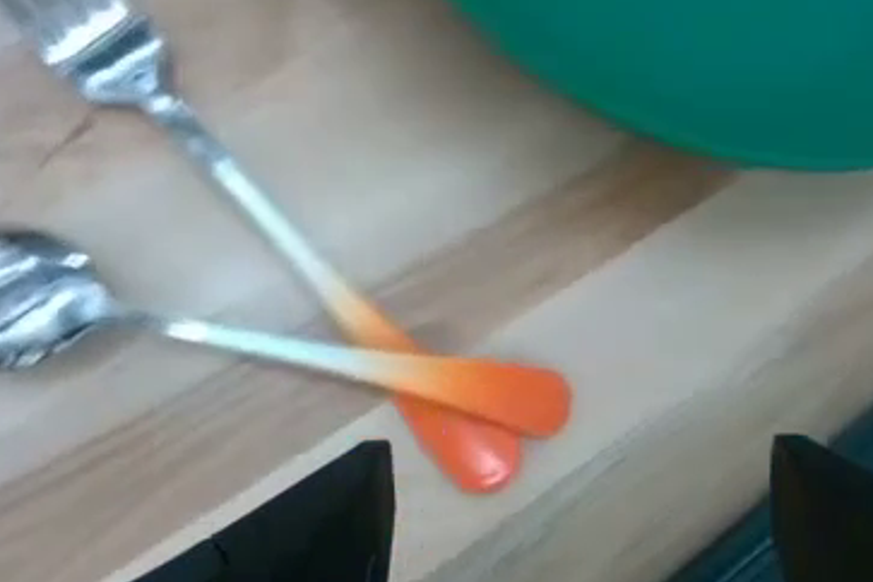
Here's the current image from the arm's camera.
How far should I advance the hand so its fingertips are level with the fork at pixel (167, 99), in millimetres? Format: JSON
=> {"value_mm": 135}
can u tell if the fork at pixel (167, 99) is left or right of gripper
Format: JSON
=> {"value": "left"}
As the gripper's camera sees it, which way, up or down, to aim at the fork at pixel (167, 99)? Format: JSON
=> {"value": "up"}
